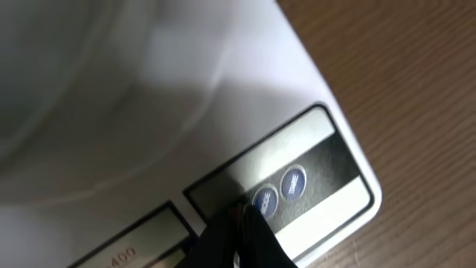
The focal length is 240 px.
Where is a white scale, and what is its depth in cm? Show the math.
Position in the image: (113, 196)
Endpoints: (36, 134), (352, 134)
Size in the image = 352 - 36 = 316 px
True size ≈ 12.7 cm
Distance = focal length · true size / size in the image = 240 · 12.7 / 316 = 9.6 cm
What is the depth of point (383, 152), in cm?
12.7
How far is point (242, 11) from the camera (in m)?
0.095
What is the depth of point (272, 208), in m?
0.103
